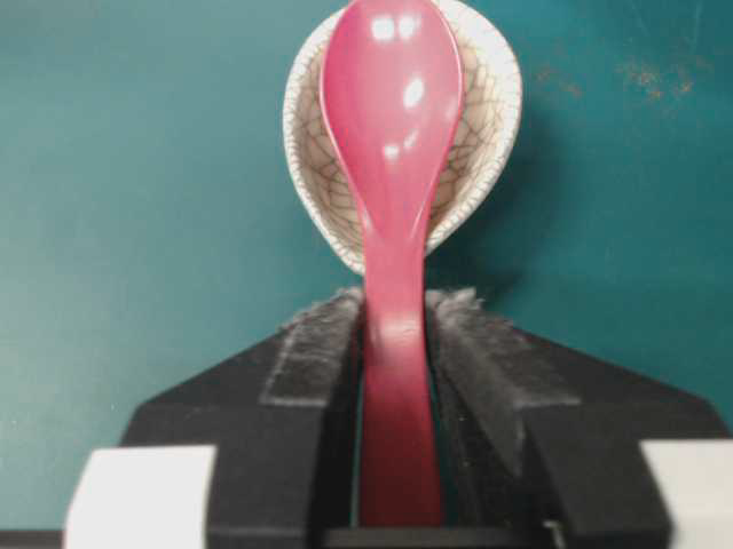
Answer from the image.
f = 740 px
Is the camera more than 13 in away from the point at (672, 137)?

no

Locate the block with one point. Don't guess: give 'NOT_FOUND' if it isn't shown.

NOT_FOUND

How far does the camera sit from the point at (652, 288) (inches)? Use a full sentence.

The point at (652, 288) appears at a camera distance of 8 in.

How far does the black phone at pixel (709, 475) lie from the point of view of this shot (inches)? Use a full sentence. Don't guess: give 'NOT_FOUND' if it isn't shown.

NOT_FOUND

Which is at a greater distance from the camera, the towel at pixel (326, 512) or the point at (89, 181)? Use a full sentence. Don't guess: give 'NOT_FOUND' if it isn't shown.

NOT_FOUND

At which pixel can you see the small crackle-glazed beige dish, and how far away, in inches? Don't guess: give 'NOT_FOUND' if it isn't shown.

(487, 126), 7 in

